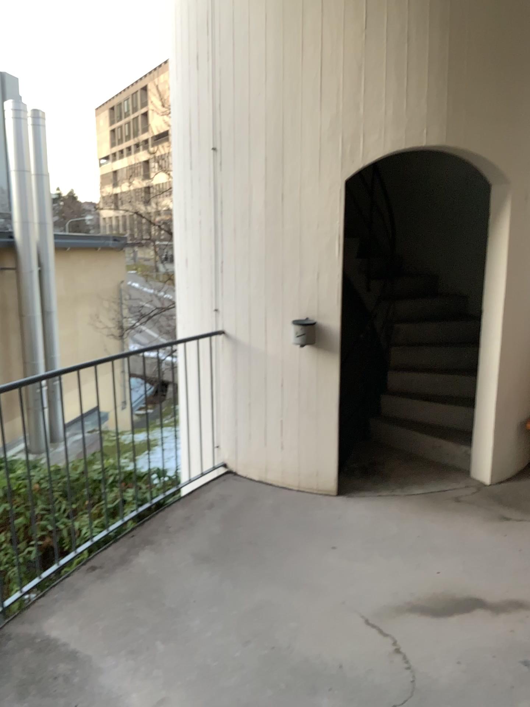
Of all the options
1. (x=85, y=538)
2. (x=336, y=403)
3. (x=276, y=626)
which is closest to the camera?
(x=276, y=626)

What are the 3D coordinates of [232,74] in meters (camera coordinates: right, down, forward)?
(-0.20, -1.72, 3.75)

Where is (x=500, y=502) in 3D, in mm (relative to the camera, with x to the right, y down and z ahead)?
(1504, 1000, 3770)

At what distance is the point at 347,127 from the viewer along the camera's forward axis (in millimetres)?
3469

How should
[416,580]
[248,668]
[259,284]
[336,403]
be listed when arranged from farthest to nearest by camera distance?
1. [336,403]
2. [259,284]
3. [416,580]
4. [248,668]

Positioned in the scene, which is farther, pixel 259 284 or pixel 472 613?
pixel 259 284

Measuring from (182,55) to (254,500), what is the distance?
3.06 metres

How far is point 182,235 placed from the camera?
166 inches

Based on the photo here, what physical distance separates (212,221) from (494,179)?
1.83 m

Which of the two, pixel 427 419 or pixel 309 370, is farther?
pixel 427 419

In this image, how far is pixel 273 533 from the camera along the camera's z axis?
3.32 m

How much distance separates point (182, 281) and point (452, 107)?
2116 mm

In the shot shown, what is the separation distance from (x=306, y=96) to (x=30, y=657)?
10.4 ft

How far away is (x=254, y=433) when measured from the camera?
13.3 feet

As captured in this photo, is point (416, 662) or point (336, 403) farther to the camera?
point (336, 403)

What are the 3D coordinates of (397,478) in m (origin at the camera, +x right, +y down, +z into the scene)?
(0.94, 0.93, 4.14)

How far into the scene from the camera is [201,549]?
3139 mm

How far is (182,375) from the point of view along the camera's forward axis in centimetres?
439

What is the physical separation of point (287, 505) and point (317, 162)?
2102 millimetres

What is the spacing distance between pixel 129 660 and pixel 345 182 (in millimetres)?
3335

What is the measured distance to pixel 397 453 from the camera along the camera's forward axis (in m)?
4.62

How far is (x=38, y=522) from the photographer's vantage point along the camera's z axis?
289 centimetres

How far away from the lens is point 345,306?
15.7ft
